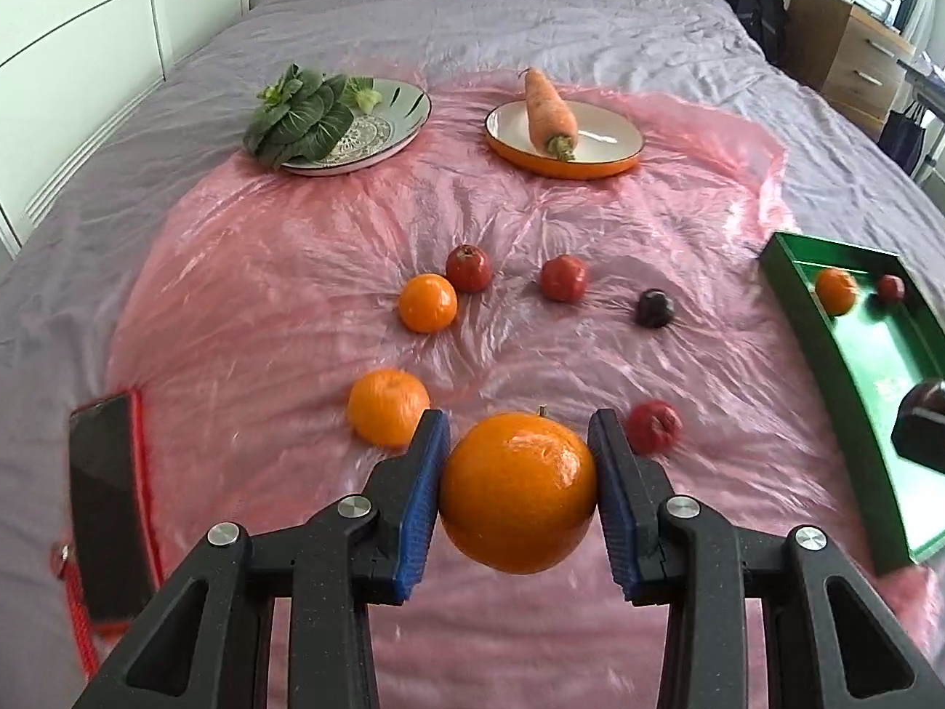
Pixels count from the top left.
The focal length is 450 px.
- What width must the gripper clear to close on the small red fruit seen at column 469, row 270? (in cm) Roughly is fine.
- It measures about 3 cm.
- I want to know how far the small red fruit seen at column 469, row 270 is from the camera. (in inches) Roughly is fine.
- Roughly 12 in.
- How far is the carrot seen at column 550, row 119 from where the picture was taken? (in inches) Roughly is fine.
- The camera is 16 in from the carrot seen at column 550, row 119.
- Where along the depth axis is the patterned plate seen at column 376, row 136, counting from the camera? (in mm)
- Estimated at 445 mm.
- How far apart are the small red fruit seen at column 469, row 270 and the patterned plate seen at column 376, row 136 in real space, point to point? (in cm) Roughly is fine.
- I'd say 25 cm.
